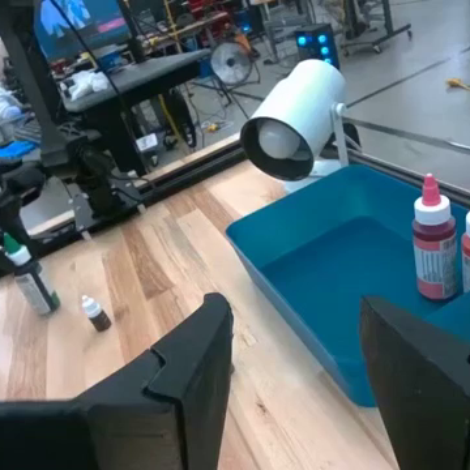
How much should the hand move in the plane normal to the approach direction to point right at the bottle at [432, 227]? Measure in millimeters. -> 135 mm right and 60 mm down
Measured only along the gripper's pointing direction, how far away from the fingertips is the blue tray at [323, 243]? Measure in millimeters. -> around 395 mm
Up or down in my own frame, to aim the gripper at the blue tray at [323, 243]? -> down
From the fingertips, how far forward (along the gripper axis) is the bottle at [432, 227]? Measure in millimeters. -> around 236 mm
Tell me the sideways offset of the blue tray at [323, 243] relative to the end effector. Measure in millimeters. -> 71 mm right
